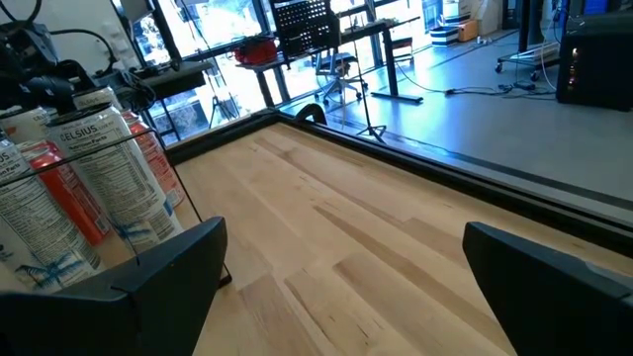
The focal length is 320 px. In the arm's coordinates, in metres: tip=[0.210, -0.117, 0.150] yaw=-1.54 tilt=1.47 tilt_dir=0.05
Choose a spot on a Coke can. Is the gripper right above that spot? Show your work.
Coke can: at (148, 142)
Spot straight below the gripper: below the picture
Gap right in the picture ≈ -0.228 m
Gap up in the picture ≈ 0.275 m
Picture right, in the arm's axes = (cos(yaw), sin(yaw)) = (cos(-1.54), sin(-1.54)) = (0.031, -1.000)
Picture up, in the arm's axes = (-sin(yaw), cos(yaw)) = (1.000, 0.031)
Move = gap right × picture right + gap up × picture up = -0.228 × (0.031, -1.000) + 0.275 × (1.000, 0.031) = (0.268, 0.237) m
New position = tip + move = (0.210, -0.117) + (0.268, 0.237) = (0.478, 0.120) m
Length of the move = √(0.268² + 0.237²) = 0.358 m
Lined up (within 0.02 m)? 0.358 ≥ 0.02, so no
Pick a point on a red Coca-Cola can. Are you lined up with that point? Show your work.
Red Coca-Cola can: at (69, 192)
Spot straight below the gripper: below the picture
Gap right in the picture ≈ -0.318 m
Gap up in the picture ≈ 0.233 m
Picture right, in the arm's axes = (cos(yaw), sin(yaw)) = (cos(-1.54), sin(-1.54)) = (0.031, -1.000)
Picture up, in the arm's axes = (-sin(yaw), cos(yaw)) = (1.000, 0.031)
Move = gap right × picture right + gap up × picture up = -0.318 × (0.031, -1.000) + 0.233 × (1.000, 0.031) = (0.223, 0.325) m
New position = tip + move = (0.210, -0.117) + (0.223, 0.325) = (0.433, 0.208) m
Length of the move = √(0.223² + 0.325²) = 0.394 m
Lined up (within 0.02 m)? 0.394 ≥ 0.02, so no
